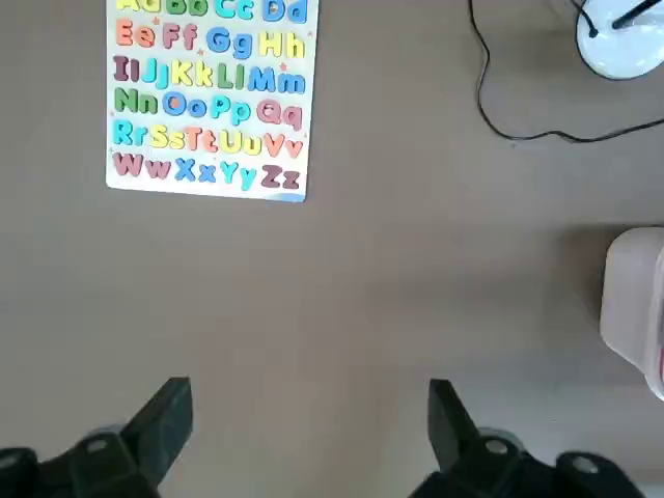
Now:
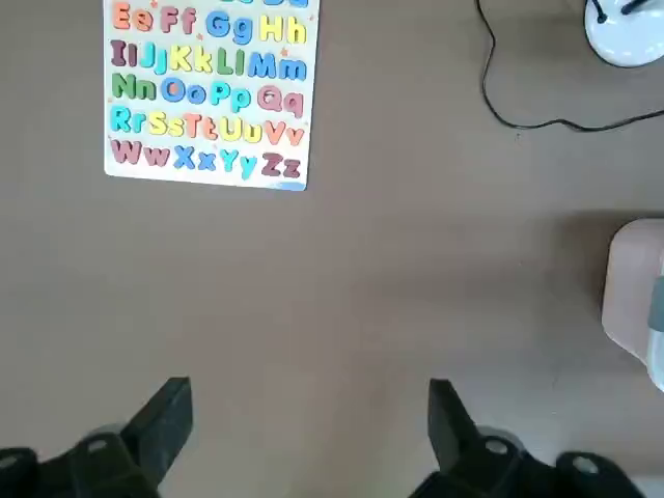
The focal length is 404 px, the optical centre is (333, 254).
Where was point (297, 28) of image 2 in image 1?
[296, 43]
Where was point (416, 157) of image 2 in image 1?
[413, 168]
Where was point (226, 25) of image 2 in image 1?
[227, 41]
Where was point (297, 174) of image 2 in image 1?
[296, 186]
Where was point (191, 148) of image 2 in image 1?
[192, 161]
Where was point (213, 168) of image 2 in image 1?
[213, 180]
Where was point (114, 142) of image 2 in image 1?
[116, 155]
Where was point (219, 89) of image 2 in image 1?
[219, 103]
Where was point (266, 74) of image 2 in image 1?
[265, 88]
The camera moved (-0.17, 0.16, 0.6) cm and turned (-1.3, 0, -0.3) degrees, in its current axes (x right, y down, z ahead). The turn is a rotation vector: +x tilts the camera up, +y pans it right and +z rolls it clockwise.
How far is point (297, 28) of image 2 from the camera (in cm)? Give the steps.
In image 1: (296, 43)
Lens distortion: small
Without the rotation = (296, 43) rotated by (1.3, 0, 0.3) degrees = (297, 31)
Disparity in y = 31 - 28 = 3 px, too small to triangulate
Depth ≈ 56.0 cm
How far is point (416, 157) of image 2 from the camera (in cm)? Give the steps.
In image 1: (413, 168)
Lens distortion: small
Without the rotation = (413, 168) rotated by (1.3, 0, 0.3) degrees = (414, 159)
Disparity in x = 414 - 416 = -2 px, too small to triangulate
Depth ≈ 59.0 cm
